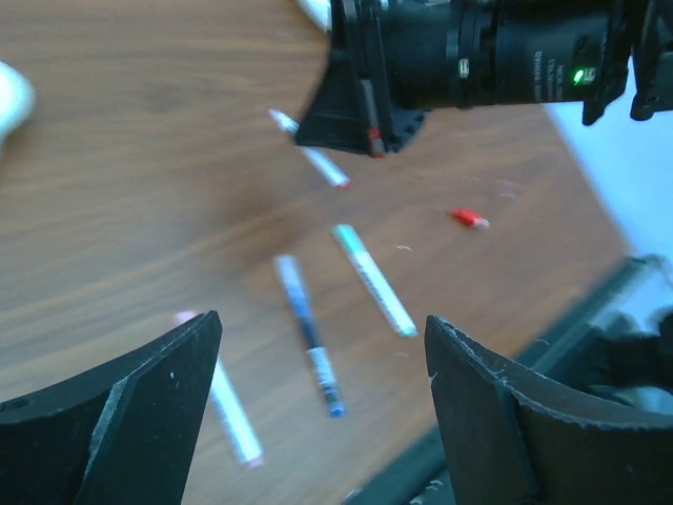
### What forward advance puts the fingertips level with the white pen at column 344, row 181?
10.1 in

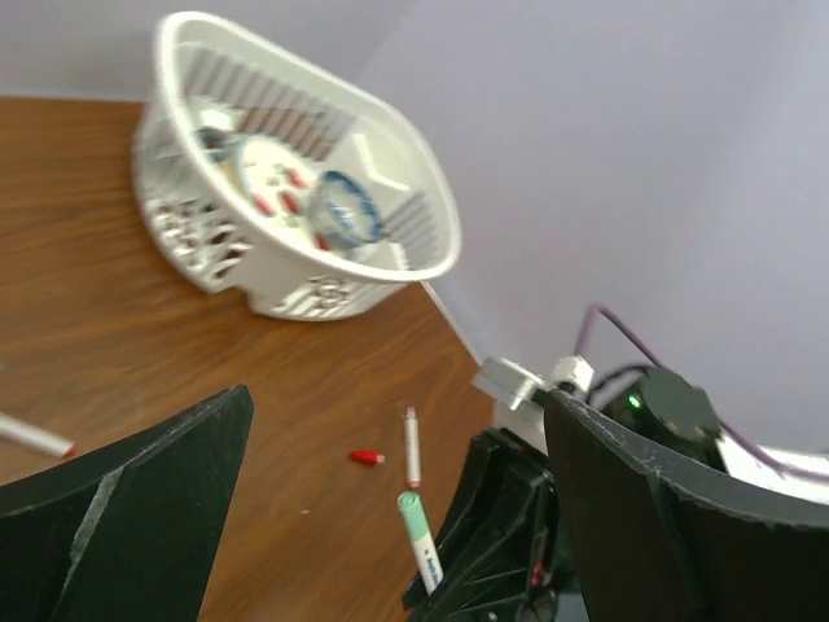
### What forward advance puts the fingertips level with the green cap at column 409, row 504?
1.2 in

